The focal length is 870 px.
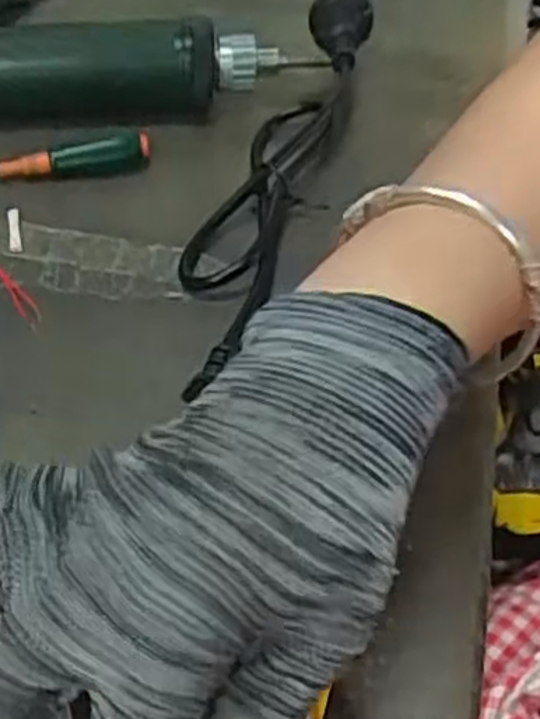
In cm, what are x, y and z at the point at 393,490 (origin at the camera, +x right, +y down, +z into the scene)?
(2.9, 3.2, 21.1)

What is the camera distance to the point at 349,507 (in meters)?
0.202

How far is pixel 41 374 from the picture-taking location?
0.368m

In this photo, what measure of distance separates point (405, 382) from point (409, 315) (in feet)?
0.060

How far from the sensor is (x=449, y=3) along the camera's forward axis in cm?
64.1

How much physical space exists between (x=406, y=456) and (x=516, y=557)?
0.979 feet

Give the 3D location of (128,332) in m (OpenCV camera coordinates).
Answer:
(-0.063, -0.011, 0.392)

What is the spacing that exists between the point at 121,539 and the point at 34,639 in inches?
1.22

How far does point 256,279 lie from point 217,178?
0.102 meters

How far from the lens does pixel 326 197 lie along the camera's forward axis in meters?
0.447

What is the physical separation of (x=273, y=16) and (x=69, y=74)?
0.158 meters

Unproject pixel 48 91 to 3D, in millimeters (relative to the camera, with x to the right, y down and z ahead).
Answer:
(-117, -136, 483)

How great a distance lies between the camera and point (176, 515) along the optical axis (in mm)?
193

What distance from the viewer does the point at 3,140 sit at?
488 millimetres

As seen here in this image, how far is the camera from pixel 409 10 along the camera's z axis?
62.2cm

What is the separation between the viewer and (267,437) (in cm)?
20.7

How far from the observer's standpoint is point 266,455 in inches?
8.01
